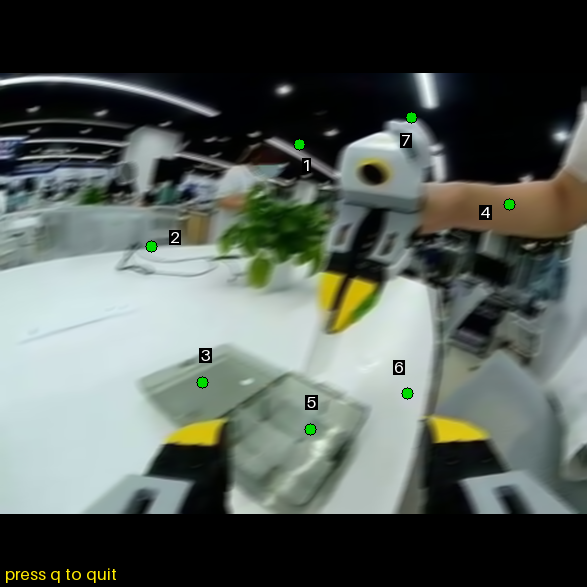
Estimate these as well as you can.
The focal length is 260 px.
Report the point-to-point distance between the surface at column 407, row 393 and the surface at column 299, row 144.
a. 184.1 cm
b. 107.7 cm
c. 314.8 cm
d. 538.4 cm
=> d. 538.4 cm
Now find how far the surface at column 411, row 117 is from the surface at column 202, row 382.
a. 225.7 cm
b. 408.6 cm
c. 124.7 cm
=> b. 408.6 cm
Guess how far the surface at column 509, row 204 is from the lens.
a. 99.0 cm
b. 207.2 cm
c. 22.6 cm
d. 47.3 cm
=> c. 22.6 cm
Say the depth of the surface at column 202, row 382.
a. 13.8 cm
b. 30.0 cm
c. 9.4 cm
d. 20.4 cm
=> b. 30.0 cm
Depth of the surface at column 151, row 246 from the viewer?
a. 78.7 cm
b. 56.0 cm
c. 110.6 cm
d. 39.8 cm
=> c. 110.6 cm
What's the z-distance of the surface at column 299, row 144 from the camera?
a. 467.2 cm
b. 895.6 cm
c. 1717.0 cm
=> a. 467.2 cm
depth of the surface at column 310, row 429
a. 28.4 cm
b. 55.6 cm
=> a. 28.4 cm
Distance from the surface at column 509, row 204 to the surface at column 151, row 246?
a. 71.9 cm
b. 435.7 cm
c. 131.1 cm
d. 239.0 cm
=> c. 131.1 cm
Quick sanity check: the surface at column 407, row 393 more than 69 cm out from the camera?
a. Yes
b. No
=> b. No
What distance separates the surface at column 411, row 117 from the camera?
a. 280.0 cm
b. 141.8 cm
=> a. 280.0 cm
